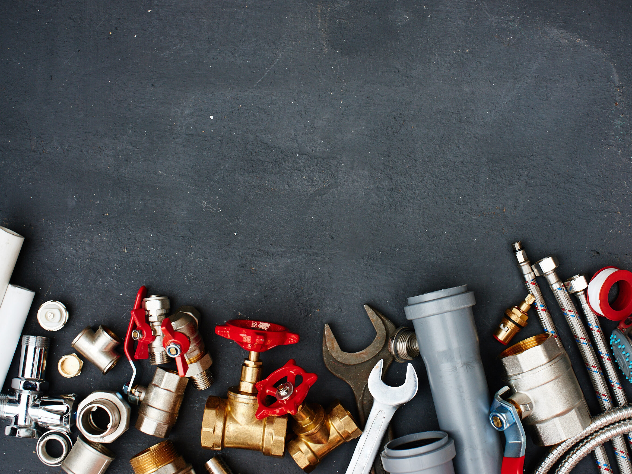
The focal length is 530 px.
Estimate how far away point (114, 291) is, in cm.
51.5
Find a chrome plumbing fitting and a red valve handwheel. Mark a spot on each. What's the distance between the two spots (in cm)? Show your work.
Chrome plumbing fitting: at (32, 397), depth ≈ 49.2 cm
Red valve handwheel: at (256, 334), depth ≈ 44.5 cm
Offset in the image plane ≈ 22.8 cm
Depth offset = 49.2 − 44.5 = 4.7 cm
Distance = √(offset in the image plane² + depth offset²) = √(22.8² + 4.7²) = 23.3 cm
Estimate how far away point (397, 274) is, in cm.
51.1
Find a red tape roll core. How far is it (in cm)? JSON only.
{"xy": [605, 287], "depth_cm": 48.1}
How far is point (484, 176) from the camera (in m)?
0.51
